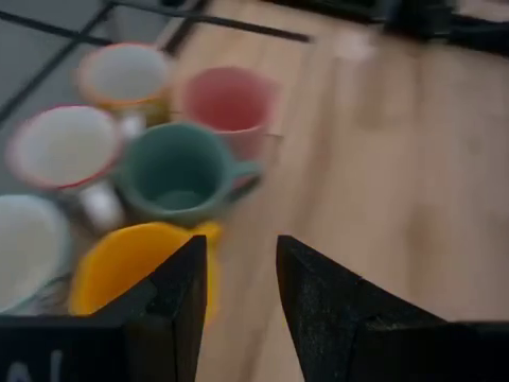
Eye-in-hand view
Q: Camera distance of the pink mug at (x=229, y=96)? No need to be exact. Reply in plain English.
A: The pink mug at (x=229, y=96) lies at roughly 13 in from the camera.
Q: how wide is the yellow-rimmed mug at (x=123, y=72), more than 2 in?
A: Yes.
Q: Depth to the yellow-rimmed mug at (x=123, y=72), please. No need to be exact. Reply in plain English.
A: The yellow-rimmed mug at (x=123, y=72) has a depth from the camera of 13 in.
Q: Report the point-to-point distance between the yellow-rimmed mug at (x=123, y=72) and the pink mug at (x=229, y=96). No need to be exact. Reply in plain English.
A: The pink mug at (x=229, y=96) lies at a distance from the yellow-rimmed mug at (x=123, y=72) of about 4 in.
